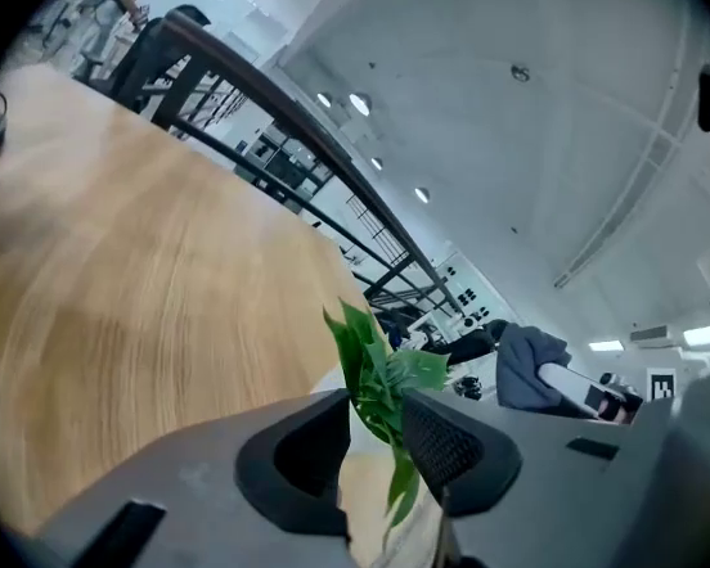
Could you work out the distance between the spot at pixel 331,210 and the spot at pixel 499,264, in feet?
20.7 feet
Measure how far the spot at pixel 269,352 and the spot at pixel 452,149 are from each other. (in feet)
17.2 feet
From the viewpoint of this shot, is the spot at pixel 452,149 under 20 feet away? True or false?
true
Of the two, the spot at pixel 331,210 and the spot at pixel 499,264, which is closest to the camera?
the spot at pixel 499,264
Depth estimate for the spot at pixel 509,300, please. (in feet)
13.8 feet
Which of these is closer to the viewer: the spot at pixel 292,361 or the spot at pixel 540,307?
the spot at pixel 292,361
